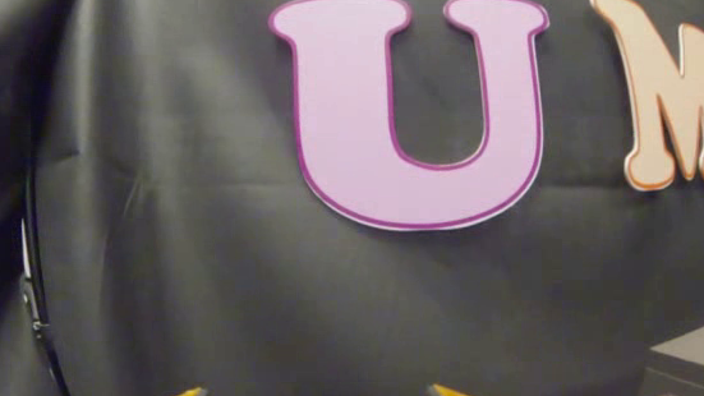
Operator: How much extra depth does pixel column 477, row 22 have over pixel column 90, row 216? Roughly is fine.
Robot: 83 millimeters
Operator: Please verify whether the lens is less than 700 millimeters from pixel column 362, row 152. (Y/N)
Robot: Y
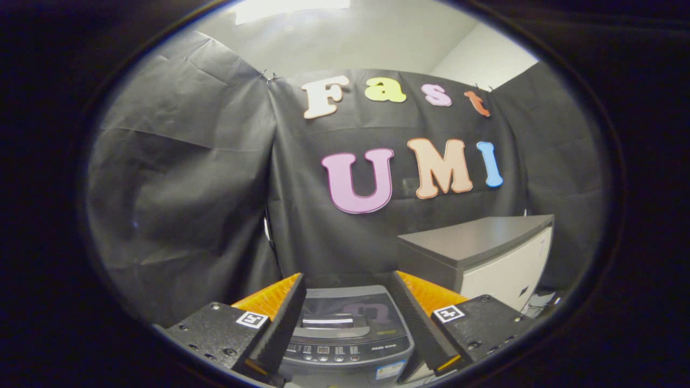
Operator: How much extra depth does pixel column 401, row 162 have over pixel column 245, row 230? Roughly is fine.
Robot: 167 millimeters
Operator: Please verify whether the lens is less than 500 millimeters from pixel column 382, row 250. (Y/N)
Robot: N
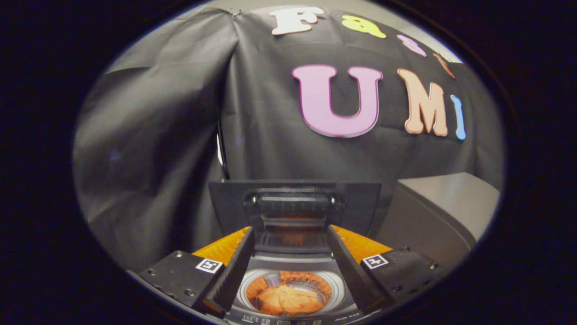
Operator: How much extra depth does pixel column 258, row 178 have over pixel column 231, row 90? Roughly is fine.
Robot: 135 millimeters
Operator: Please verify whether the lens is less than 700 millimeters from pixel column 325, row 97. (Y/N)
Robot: Y
